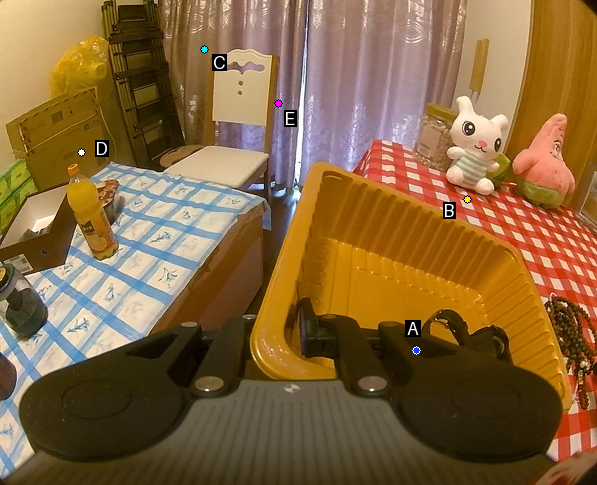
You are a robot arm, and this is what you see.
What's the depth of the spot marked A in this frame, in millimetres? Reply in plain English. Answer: About 76 mm from the camera.
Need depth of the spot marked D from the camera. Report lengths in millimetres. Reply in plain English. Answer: 911 mm.
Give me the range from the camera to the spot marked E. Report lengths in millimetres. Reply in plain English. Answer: It's 1481 mm away.
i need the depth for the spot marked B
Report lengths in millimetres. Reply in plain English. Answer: 468 mm.
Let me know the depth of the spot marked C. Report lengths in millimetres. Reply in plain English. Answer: Close to 1422 mm.
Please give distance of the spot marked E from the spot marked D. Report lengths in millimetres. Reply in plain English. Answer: 1090 mm or so.
